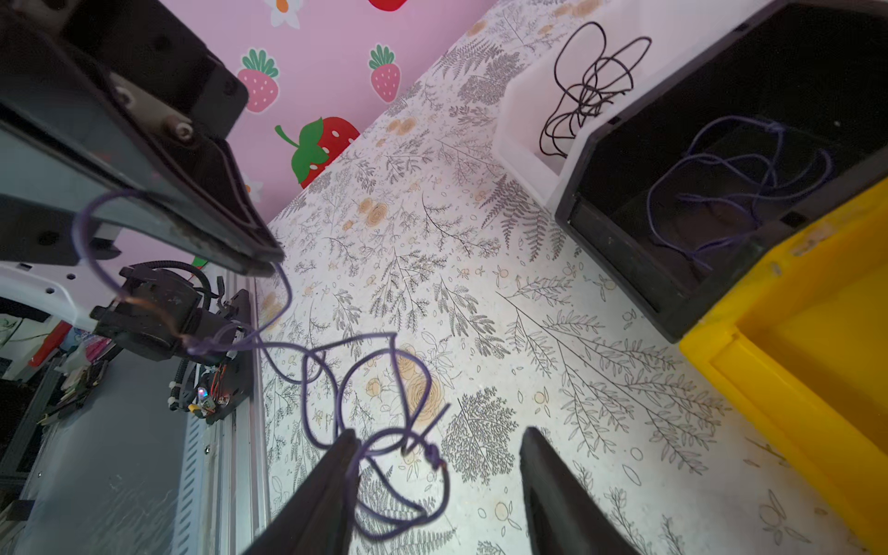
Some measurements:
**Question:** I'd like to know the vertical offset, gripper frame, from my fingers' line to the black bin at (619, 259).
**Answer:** Up: 0.2 cm

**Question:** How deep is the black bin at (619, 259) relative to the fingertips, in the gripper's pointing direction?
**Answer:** 12.9 cm

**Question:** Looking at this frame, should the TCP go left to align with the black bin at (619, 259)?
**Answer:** No

